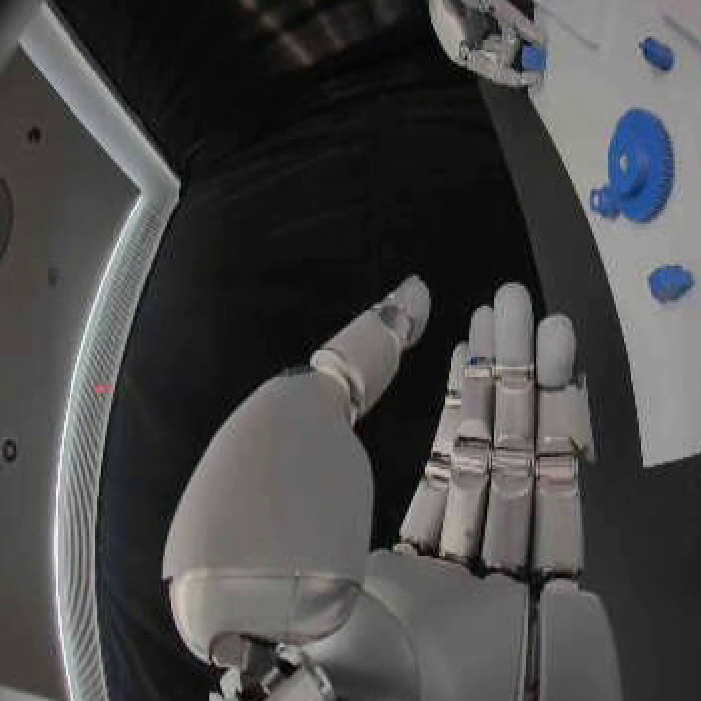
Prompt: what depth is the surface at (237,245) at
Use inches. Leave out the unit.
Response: 43.0

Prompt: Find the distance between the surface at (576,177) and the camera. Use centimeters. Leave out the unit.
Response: 19.1

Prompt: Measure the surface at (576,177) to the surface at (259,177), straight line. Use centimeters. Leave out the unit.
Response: 140.2

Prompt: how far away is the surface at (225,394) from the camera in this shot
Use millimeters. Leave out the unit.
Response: 811

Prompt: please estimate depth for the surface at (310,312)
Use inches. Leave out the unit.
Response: 32.7

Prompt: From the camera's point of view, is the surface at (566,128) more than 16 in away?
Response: No.

